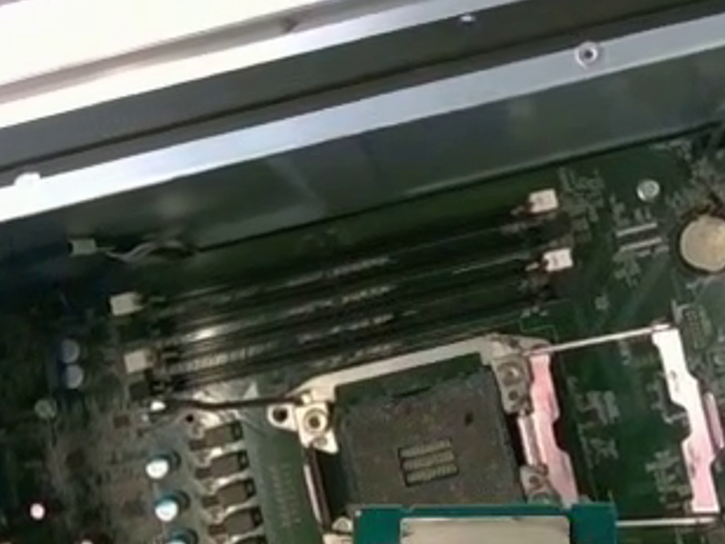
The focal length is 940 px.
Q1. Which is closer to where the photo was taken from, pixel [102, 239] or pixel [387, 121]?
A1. Pixel [387, 121]

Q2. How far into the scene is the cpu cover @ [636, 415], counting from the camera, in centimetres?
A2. 32.2 cm

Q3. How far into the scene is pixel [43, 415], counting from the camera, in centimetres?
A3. 34.0 cm

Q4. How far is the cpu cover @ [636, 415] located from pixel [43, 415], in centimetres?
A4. 21.0 cm

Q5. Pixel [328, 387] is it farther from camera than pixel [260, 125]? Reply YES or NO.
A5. YES

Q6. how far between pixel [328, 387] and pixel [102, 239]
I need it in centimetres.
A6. 9.1 cm

